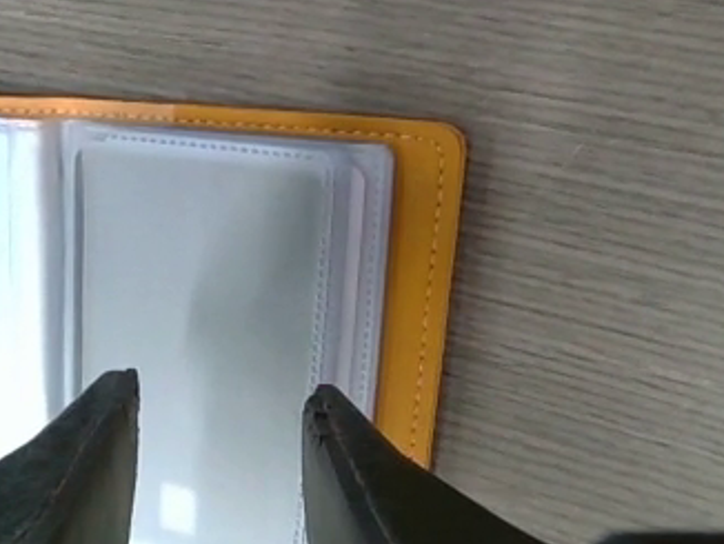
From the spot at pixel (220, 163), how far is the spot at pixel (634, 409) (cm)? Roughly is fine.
9 cm
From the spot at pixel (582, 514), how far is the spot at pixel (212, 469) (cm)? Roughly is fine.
7 cm
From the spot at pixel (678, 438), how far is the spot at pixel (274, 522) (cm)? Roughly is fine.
8 cm
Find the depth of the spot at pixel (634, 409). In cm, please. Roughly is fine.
17 cm
